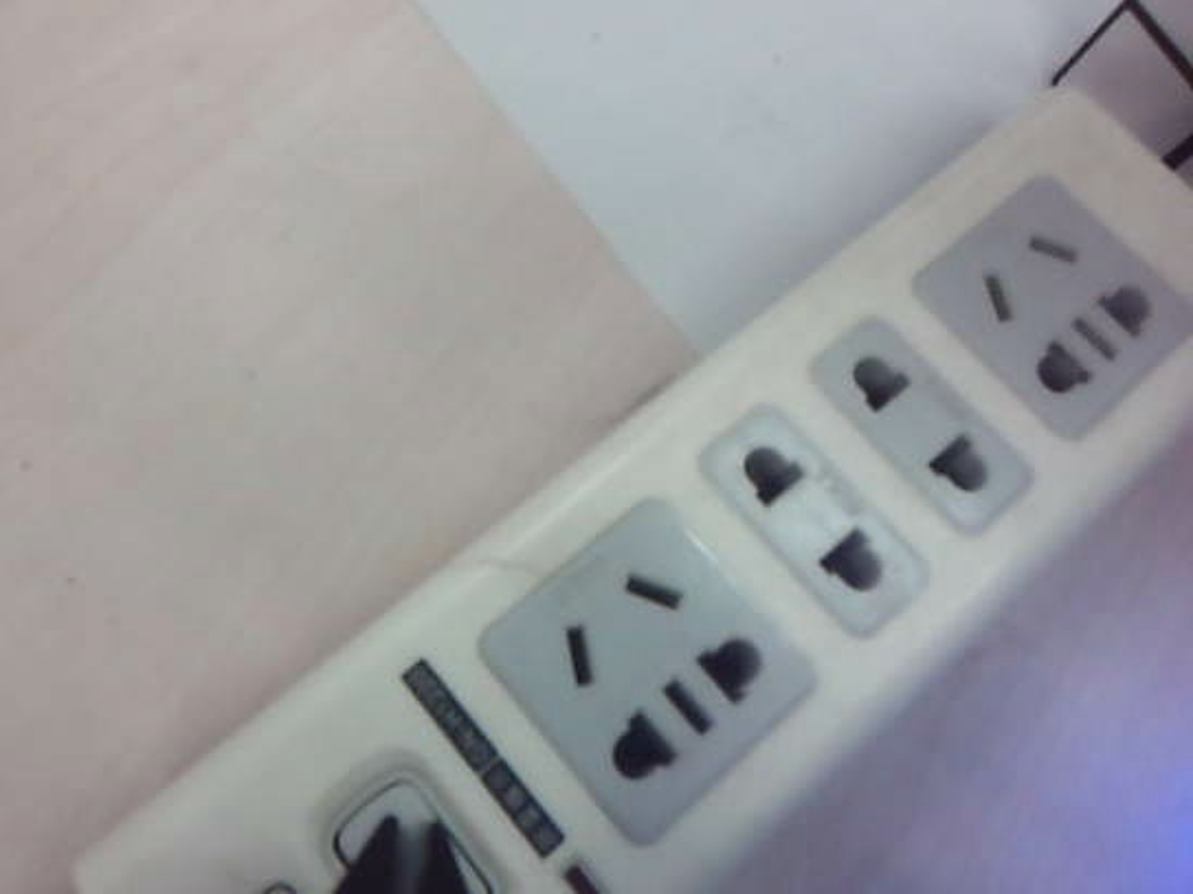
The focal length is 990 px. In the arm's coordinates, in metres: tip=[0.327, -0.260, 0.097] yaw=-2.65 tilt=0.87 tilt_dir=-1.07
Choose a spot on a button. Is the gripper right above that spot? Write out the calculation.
Button: at (398, 800)
Spot straight below the gripper: (447, 833)
Gap right in the picture ≈ -0.005 m
Gap up in the picture ≈ 0.004 m
Picture right, in the arm's axes = (cos(yaw), sin(yaw)) = (cos(-2.65), sin(-2.65)) = (-0.882, -0.472)
Picture up, in the arm's axes = (-sin(yaw), cos(yaw)) = (0.472, -0.882)
Move = gap right × picture right + gap up × picture up = -0.005 × (-0.882, -0.472) + 0.004 × (0.472, -0.882) = (0.006, -0.001) m
Goal = tip + move = (0.327, -0.260) + (0.006, -0.001) = (0.333, -0.261) m
Distance to move = √(0.006² + (-0.001)²) = 0.006 m
Lined up (within 0.02 m)? 0.006 < 0.02, so yes
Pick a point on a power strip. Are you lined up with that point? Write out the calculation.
Power strip: at (629, 679)
Spot straight below the gripper: (447, 833)
Gap right in the picture ≈ 0.026 m
Gap up in the picture ≈ 0.020 m
Picture right, in the arm's axes = (cos(yaw), sin(yaw)) = (cos(-2.65), sin(-2.65)) = (-0.882, -0.472)
Picture up, in the arm's axes = (-sin(yaw), cos(yaw)) = (0.472, -0.882)
Move = gap right × picture right + gap up × picture up = 0.026 × (-0.882, -0.472) + 0.020 × (0.472, -0.882) = (-0.013, -0.030) m
Goal = tip + move = (0.327, -0.260) + (-0.013, -0.030) = (0.314, -0.290) m
Distance to move = √((-0.013)² + (-0.030)²) = 0.033 m
Lined up (within 0.02 m)? 0.033 ≥ 0.02, so no
